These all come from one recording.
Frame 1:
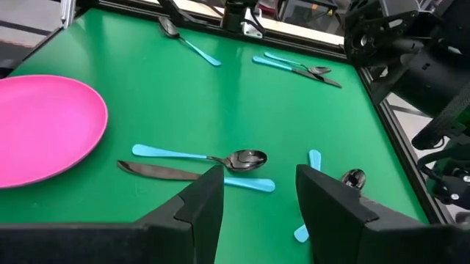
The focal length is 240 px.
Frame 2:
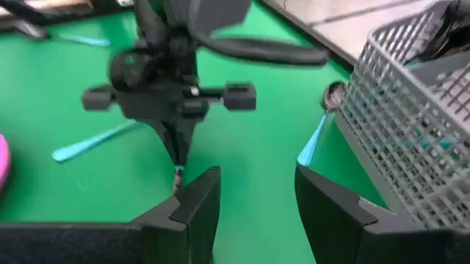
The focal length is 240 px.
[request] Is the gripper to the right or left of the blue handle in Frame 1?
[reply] right
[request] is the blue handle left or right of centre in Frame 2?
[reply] left
